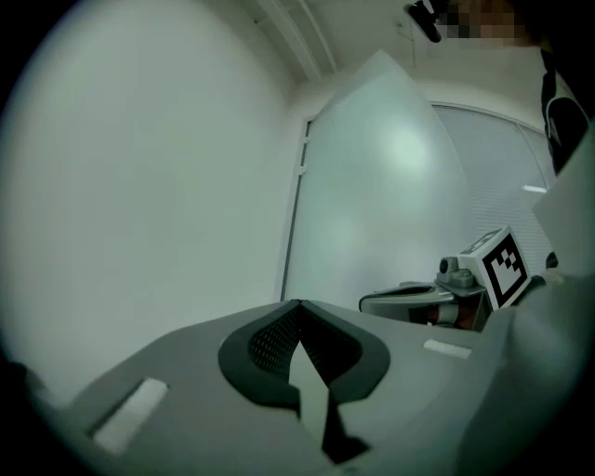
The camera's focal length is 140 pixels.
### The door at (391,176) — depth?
72.8 centimetres.

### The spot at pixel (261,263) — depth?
86.2 centimetres.

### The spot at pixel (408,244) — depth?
63.4 centimetres.

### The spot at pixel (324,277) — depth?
78.2 centimetres.

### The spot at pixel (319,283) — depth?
78.8 centimetres.

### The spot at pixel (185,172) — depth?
50.9 centimetres.

